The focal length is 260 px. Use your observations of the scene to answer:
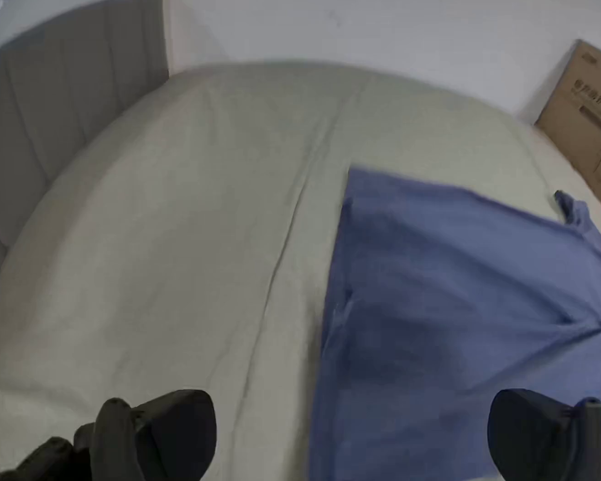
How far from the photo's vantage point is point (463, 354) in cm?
19.2

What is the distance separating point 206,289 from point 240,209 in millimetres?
109

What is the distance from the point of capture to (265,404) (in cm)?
18.0

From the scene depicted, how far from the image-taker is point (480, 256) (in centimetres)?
26.2

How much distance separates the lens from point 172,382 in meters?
0.190

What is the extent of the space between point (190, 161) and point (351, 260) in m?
0.299

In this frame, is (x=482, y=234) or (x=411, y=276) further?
(x=482, y=234)

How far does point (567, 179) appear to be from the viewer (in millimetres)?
464

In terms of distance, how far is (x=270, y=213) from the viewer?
0.308m

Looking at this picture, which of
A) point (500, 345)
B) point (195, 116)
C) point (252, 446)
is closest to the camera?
point (252, 446)

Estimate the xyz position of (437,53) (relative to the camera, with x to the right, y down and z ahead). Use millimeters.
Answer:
(441, -701, 696)

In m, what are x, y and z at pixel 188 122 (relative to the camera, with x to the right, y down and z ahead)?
(-0.237, -0.243, 0.482)

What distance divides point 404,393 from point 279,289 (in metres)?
0.148

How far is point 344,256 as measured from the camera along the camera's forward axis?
0.268m

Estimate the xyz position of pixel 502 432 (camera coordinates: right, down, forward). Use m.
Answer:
(0.066, 0.064, 0.051)

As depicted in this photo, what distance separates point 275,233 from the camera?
0.289 m

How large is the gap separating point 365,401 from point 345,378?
0.026m

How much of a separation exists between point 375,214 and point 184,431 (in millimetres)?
289

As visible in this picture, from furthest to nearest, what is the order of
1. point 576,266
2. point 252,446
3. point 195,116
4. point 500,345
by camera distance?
1. point 195,116
2. point 576,266
3. point 500,345
4. point 252,446

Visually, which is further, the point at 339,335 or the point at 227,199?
the point at 227,199

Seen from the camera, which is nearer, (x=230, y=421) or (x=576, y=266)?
(x=230, y=421)

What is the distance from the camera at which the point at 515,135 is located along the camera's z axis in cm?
57.6

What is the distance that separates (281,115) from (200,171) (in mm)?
212
